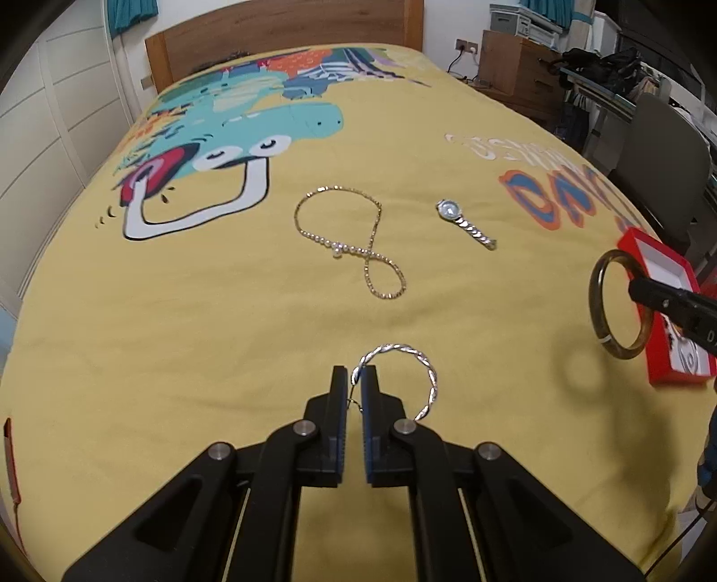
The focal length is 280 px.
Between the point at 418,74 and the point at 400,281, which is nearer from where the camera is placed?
the point at 400,281

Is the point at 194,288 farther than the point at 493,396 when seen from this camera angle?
Yes

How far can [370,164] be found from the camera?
1.019 ft

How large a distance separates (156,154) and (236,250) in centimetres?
46.0

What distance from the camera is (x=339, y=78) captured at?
688mm

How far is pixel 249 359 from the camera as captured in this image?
0.186m

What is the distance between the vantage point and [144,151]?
0.454 meters

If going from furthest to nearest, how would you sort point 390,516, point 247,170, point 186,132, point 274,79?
point 274,79 → point 186,132 → point 247,170 → point 390,516

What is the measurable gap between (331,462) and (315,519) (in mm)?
108

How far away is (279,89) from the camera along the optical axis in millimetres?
630

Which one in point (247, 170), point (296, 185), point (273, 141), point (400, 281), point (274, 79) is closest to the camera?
point (400, 281)

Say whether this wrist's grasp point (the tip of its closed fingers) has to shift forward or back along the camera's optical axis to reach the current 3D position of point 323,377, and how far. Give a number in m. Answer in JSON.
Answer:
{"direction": "forward", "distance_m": 0.049}

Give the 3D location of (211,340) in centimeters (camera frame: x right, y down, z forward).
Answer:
(-11.3, 3.0, 19.4)

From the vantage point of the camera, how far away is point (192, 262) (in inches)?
9.35

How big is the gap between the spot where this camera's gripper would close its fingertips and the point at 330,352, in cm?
6.1

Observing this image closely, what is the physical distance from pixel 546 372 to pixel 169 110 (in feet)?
4.220

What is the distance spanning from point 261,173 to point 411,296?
24.9 cm

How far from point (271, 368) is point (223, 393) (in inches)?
1.63

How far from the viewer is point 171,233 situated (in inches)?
10.44

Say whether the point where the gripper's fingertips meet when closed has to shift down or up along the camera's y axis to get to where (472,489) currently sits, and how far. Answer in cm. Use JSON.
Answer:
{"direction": "down", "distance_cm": 2.0}

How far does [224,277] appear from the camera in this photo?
0.742 feet

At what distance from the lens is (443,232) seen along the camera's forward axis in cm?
24.7

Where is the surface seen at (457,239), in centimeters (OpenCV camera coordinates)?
(9.6, -5.9, 24.2)

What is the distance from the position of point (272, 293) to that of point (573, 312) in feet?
0.885

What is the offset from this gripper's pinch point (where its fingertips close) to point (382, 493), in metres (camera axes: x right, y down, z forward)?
(0.016, 0.082, 0.008)

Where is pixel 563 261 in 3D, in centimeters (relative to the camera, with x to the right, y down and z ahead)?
(22.1, -4.3, 22.9)

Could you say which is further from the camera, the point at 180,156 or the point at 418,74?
the point at 418,74
